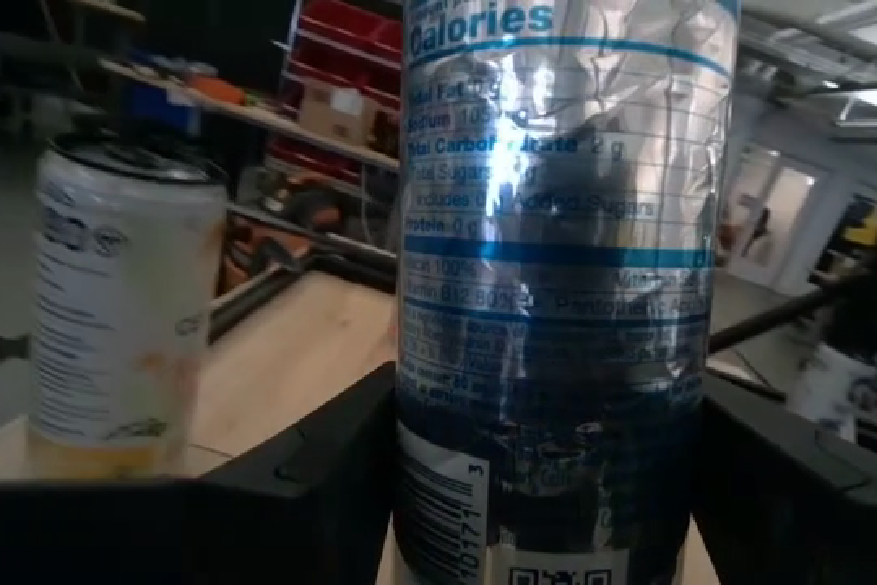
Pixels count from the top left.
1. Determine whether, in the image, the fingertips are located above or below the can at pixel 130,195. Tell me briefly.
The fingertips appear below the can at pixel 130,195 in the image.
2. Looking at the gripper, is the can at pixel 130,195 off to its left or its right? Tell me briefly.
Left, that's it.
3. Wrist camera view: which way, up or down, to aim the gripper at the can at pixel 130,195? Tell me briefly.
Camera frame says up.
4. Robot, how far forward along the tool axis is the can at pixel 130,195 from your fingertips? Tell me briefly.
7.2 centimetres in the pointing direction.
